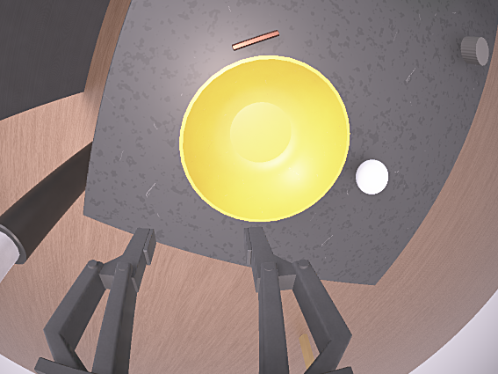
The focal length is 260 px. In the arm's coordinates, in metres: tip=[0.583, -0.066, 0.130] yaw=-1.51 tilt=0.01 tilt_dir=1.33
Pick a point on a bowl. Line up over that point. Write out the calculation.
Bowl: at (264, 138)
Going straight down, the gripper lands at: (207, 147)
Offset right in the image ≈ 0.061 m
Offset up in the image ≈ 0.003 m
Image right, in the arm's axes = (cos(yaw), sin(yaw)) = (cos(-1.51), sin(-1.51)) = (0.061, -0.998)
Image up, in the arm's axes = (-sin(yaw), cos(yaw)) = (0.998, 0.061)
Move = offset right × image right + offset up × image up = 0.061 × (0.061, -0.998) + 0.003 × (0.998, 0.061) = (0.007, -0.061) m
Target = tip + move = (0.583, -0.066) + (0.007, -0.061) = (0.590, -0.127) m
Length of the move = √(0.007² + (-0.061)²) = 0.061 m
Lined up before moving (within 0.02 m)? 0.061 ≥ 0.02, so no
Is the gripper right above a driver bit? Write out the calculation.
Driver bit: at (255, 40)
Going straight down, the gripper lands at: (207, 147)
Offset right in the image ≈ 0.050 m
Offset up in the image ≈ 0.107 m
Image right, in the arm's axes = (cos(yaw), sin(yaw)) = (cos(-1.51), sin(-1.51)) = (0.061, -0.998)
Image up, in the arm's axes = (-sin(yaw), cos(yaw)) = (0.998, 0.061)
Move = offset right × image right + offset up × image up = 0.050 × (0.061, -0.998) + 0.107 × (0.998, 0.061) = (0.110, -0.043) m
Target = tip + move = (0.583, -0.066) + (0.110, -0.043) = (0.693, -0.109) m
Length of the move = √(0.110² + (-0.043)²) = 0.118 m
Lined up (within 0.02 m)? 0.118 ≥ 0.02, so no
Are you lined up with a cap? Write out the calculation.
Cap: at (474, 50)
Going straight down, the gripper lands at: (207, 147)
Offset right in the image ≈ 0.364 m
Offset up in the image ≈ 0.136 m
Image right, in the arm's axes = (cos(yaw), sin(yaw)) = (cos(-1.51), sin(-1.51)) = (0.061, -0.998)
Image up, in the arm's axes = (-sin(yaw), cos(yaw)) = (0.998, 0.061)
Move = offset right × image right + offset up × image up = 0.364 × (0.061, -0.998) + 0.136 × (0.998, 0.061) = (0.158, -0.355) m
Target = tip + move = (0.583, -0.066) + (0.158, -0.355) = (0.741, -0.421) m
Length of the move = √(0.158² + (-0.355)²) = 0.389 m
Lined up (within 0.02 m)? 0.389 ≥ 0.02, so no
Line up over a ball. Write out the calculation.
Ball: at (371, 177)
Going straight down, the gripper lands at: (207, 147)
Offset right in the image ≈ 0.185 m
Offset up in the image ≈ -0.033 m
Image right, in the arm's axes = (cos(yaw), sin(yaw)) = (cos(-1.51), sin(-1.51)) = (0.061, -0.998)
Image up, in the arm's axes = (-sin(yaw), cos(yaw)) = (0.998, 0.061)
Move = offset right × image right + offset up × image up = 0.185 × (0.061, -0.998) + (-0.033) × (0.998, 0.061) = (-0.022, -0.187) m
Target = tip + move = (0.583, -0.066) + (-0.022, -0.187) = (0.561, -0.253) m
Length of the move = √((-0.022)² + (-0.187)²) = 0.188 m
Lined up before moving (within 0.02 m)? 0.188 ≥ 0.02, so no
